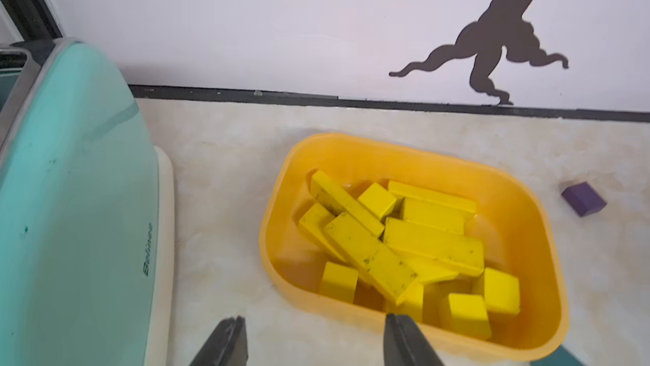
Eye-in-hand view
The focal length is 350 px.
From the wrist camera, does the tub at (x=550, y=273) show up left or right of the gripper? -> I'm going with right.
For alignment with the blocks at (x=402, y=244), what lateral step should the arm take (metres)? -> For the blocks at (x=402, y=244): 0.085 metres right.
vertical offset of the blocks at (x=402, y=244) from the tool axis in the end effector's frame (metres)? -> It's 0.141 metres down.
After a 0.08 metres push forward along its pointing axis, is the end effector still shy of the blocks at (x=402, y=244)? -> yes
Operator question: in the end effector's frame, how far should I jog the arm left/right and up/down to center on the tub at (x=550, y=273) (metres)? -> Go 0.195 metres right and 0.133 metres down.
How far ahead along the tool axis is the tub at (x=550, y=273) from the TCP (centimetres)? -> 14.7 centimetres more.
